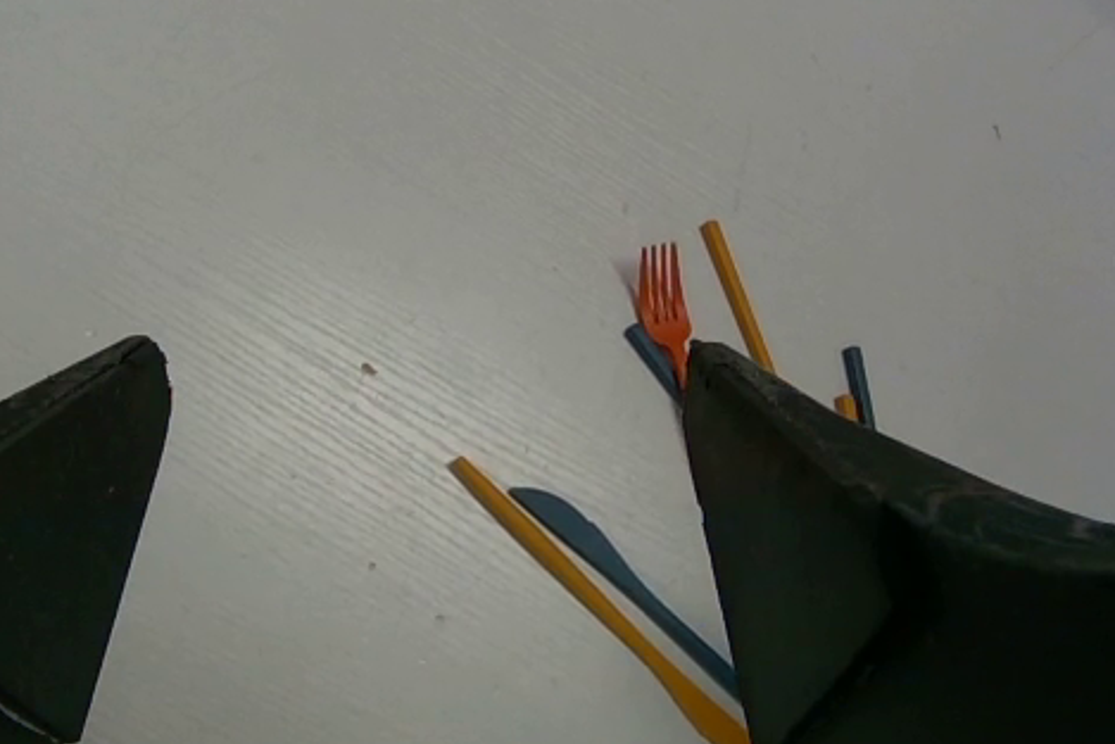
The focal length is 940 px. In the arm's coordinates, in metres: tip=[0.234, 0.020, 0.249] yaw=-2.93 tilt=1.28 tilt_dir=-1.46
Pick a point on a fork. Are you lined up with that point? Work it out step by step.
Fork: at (659, 288)
Where the gripper would land, going straight down: (253, 519)
Gap right in the image: about 0.182 m
Gap up in the image: about 0.112 m
Image right, in the arm's axes = (cos(yaw), sin(yaw)) = (cos(-2.93), sin(-2.93)) = (-0.978, -0.210)
Image up, in the arm's axes = (-sin(yaw), cos(yaw)) = (0.210, -0.978)
Move = gap right * image right + gap up * image up = 0.182 * (-0.978, -0.210) + 0.112 * (0.210, -0.978) = (-0.154, -0.148) m
Target = tip + move = (0.234, 0.020) + (-0.154, -0.148) = (0.080, -0.128) m
Distance to move = sqrt((-0.154)^2 + (-0.148)^2) = 0.214 m
Lined up (within 0.02 m)? 0.214 >= 0.02, so no
